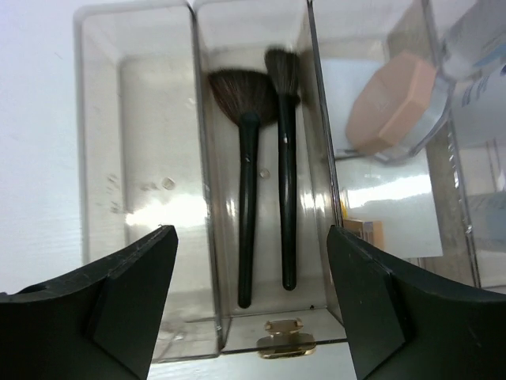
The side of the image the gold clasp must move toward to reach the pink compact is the right.
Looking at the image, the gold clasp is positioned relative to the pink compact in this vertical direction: down.
